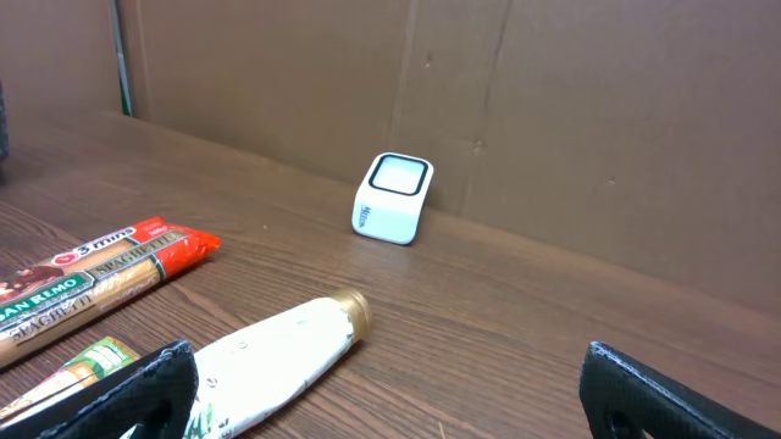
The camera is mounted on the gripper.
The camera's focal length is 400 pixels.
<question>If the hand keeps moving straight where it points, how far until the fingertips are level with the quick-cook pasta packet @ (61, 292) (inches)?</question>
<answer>~7.5 inches</answer>
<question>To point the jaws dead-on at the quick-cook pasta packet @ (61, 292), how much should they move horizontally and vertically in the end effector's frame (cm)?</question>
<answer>26.6 centimetres left and 11.6 centimetres down</answer>
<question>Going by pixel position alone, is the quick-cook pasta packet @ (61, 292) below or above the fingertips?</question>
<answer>above</answer>
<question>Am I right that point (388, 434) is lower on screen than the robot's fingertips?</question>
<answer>yes</answer>
